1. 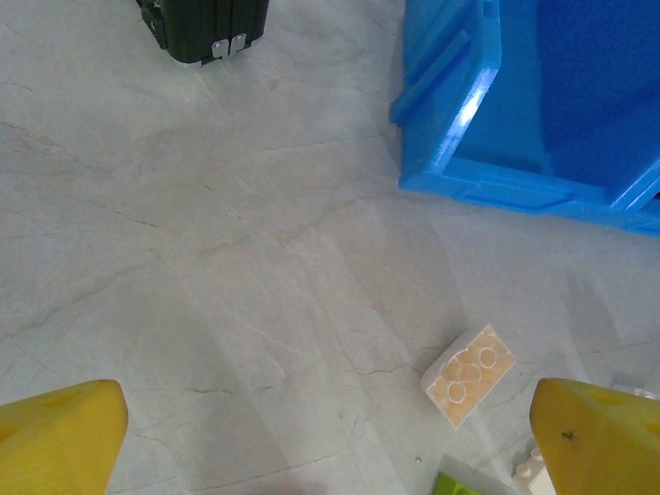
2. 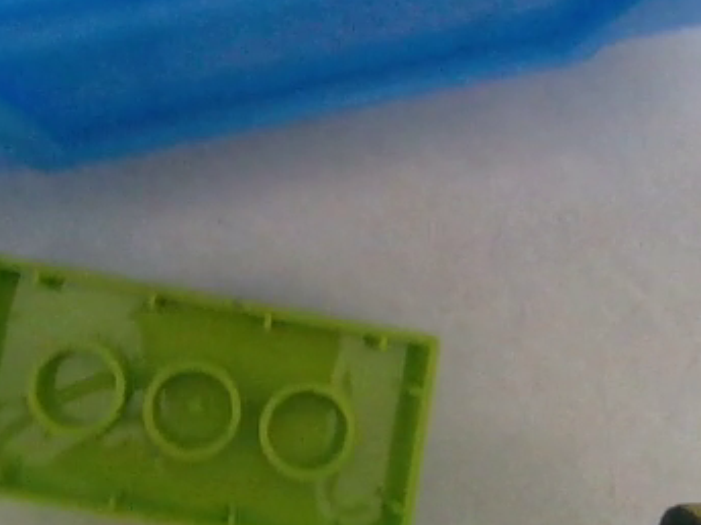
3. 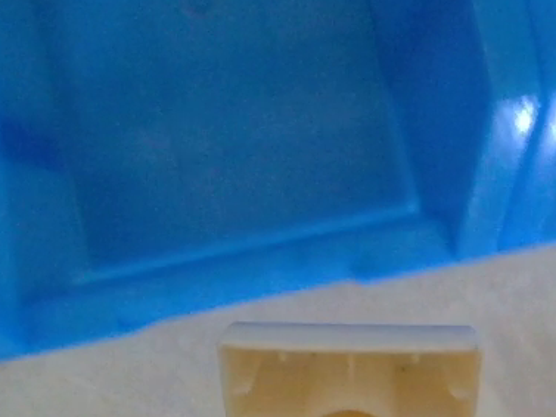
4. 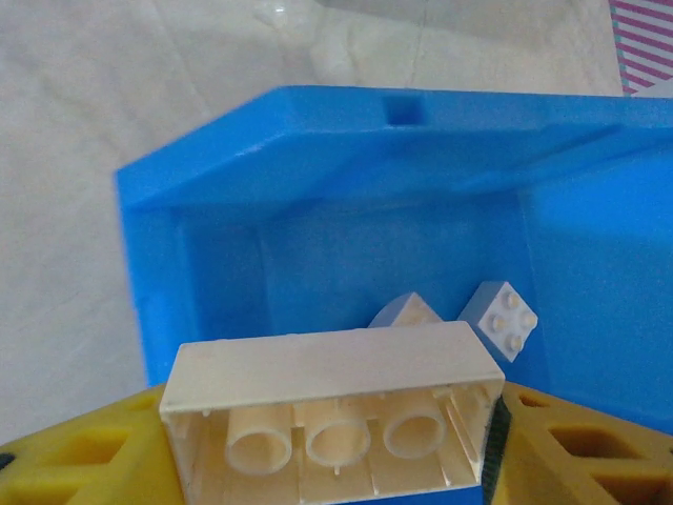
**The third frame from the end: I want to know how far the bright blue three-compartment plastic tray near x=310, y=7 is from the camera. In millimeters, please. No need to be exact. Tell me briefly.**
Close to 78 mm.

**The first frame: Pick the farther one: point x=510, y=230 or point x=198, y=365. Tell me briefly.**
Probably point x=510, y=230.

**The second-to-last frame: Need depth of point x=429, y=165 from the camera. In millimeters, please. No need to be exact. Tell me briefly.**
183 mm, roughly.

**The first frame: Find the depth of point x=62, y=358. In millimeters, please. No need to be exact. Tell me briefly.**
218 mm.

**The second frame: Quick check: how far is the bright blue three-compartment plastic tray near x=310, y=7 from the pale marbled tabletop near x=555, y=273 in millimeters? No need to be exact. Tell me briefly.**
About 69 mm apart.

